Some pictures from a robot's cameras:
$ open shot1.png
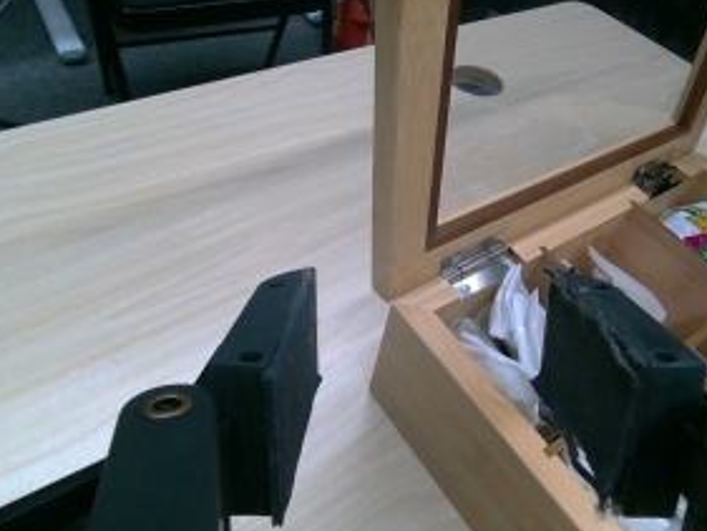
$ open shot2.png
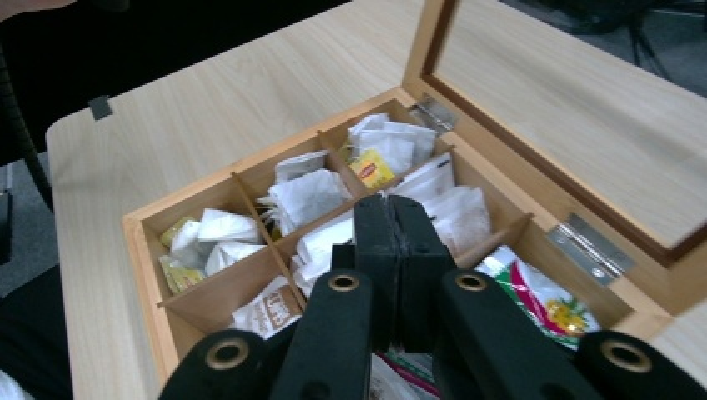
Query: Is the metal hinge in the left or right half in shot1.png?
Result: Right.
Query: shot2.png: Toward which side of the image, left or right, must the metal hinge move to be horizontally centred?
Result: Left.
